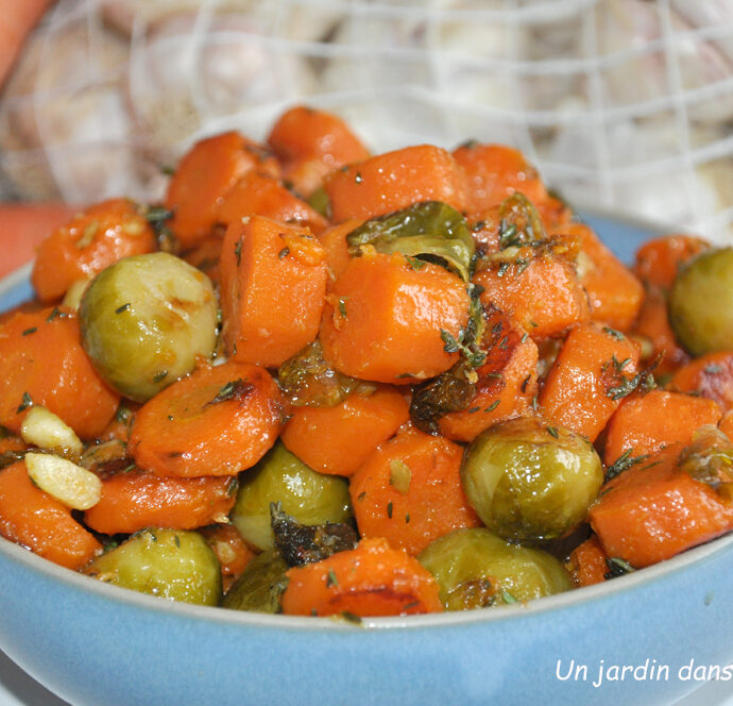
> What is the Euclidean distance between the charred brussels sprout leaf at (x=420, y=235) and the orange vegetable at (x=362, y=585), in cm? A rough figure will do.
~7 centimetres
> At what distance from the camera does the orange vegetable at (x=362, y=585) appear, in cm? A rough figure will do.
~22 centimetres
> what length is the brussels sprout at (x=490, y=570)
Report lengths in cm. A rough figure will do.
~3 centimetres
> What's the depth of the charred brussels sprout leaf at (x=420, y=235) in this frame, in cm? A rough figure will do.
~26 centimetres
